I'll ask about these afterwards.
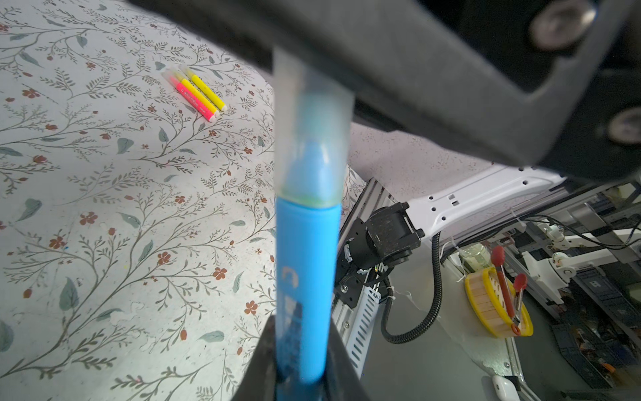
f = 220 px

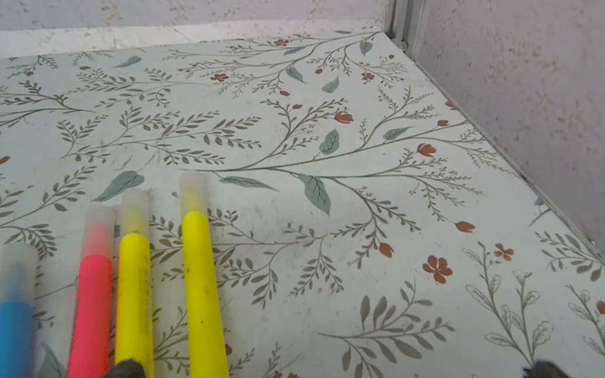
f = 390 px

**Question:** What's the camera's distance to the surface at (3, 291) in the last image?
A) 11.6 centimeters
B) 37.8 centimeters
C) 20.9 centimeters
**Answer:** C)

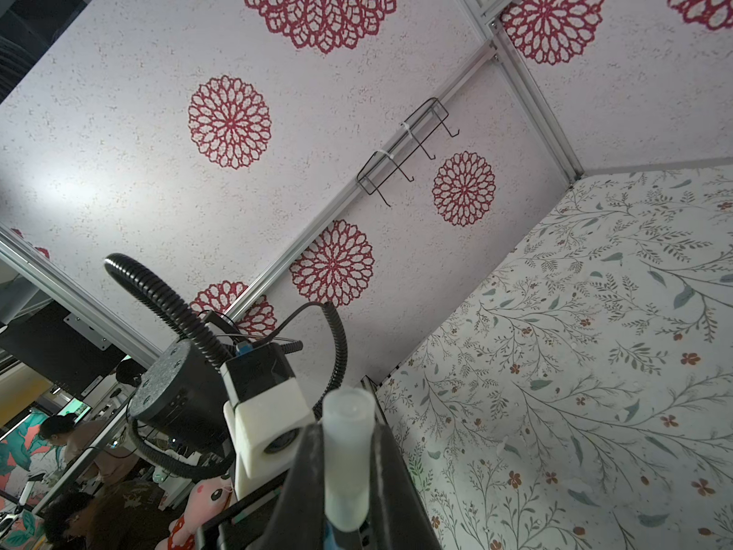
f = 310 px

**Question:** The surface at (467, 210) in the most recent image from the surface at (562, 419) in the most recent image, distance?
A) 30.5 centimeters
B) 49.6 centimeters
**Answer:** B)

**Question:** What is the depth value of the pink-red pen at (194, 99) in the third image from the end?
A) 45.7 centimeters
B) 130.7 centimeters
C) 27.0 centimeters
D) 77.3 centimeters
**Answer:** A)

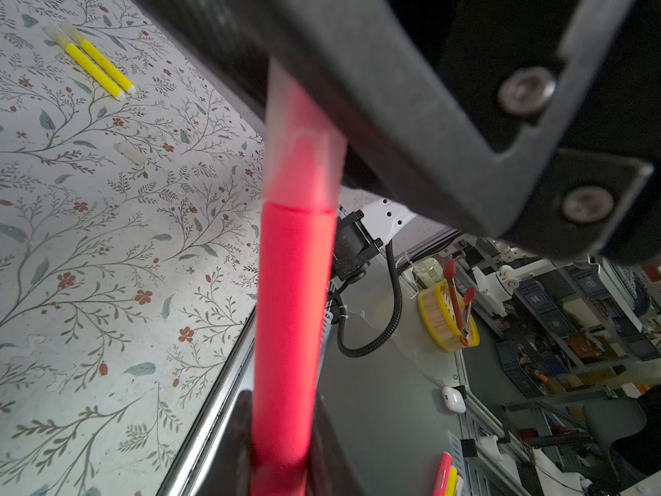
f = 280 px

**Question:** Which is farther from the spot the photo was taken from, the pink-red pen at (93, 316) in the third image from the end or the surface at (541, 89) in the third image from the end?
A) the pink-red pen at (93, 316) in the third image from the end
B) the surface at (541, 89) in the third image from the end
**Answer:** B)

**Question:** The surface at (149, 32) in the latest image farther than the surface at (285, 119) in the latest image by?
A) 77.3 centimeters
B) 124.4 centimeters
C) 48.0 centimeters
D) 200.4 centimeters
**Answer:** C)

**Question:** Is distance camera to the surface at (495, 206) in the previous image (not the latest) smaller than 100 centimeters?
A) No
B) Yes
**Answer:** B)

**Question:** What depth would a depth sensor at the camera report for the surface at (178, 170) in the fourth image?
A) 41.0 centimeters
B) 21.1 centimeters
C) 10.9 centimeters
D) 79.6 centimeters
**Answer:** A)

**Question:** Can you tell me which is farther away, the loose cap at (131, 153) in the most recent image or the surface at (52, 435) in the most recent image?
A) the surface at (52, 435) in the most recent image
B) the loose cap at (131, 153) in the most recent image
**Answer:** B)

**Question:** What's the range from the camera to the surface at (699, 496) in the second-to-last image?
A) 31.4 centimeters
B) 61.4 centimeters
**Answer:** A)

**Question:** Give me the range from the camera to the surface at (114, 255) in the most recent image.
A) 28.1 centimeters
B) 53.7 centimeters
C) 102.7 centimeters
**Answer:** A)

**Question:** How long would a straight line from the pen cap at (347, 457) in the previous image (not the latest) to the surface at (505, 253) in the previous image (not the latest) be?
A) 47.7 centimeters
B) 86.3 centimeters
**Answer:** B)

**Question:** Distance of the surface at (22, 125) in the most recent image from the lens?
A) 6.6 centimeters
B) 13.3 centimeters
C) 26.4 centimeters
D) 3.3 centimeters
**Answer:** C)

